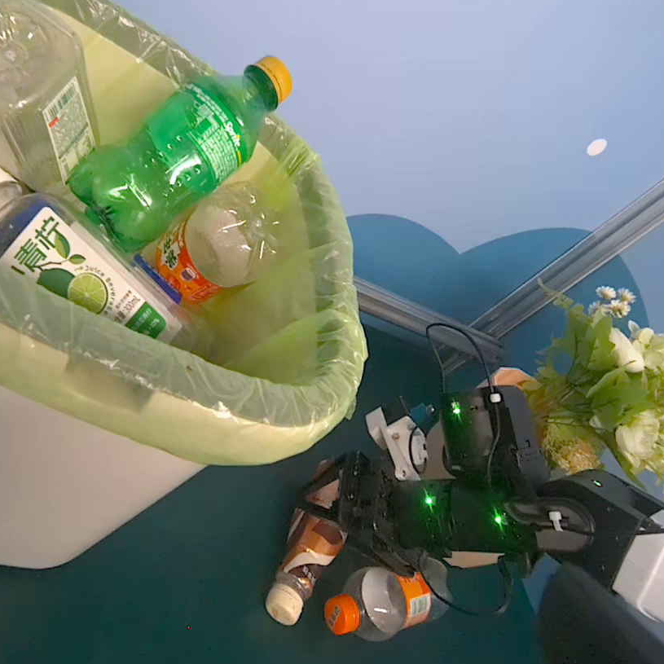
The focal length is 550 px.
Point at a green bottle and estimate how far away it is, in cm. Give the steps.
Position in the image: (136, 183)
Edges: (162, 106), (219, 185)
Span in pixels = sqrt((219 - 162)**2 + (185 - 106)**2) = 97 px
True span ~ 5.6 cm
Depth = focal length * true span / span in pixels = 550 * 5.6 / 97 = 31.8 cm
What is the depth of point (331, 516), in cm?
52.7
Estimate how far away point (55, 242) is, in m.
0.244
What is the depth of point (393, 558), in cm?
52.0
